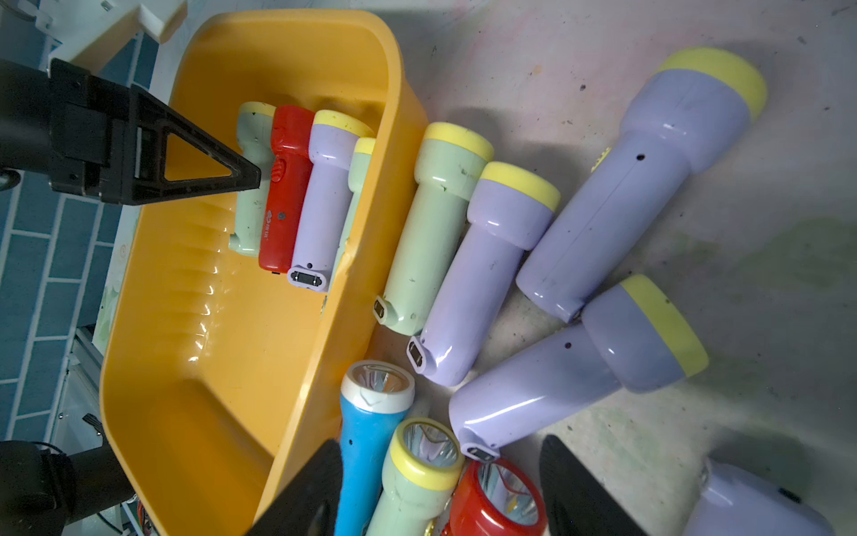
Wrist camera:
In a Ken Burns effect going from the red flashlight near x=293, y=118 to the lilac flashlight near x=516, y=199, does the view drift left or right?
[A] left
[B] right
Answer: B
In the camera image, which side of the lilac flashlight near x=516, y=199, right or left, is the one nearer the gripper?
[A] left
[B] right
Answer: A
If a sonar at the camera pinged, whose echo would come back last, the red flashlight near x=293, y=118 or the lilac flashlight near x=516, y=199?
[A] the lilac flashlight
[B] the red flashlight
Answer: B
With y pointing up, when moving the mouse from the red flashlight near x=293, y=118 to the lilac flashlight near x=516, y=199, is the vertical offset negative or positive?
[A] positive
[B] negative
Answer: B
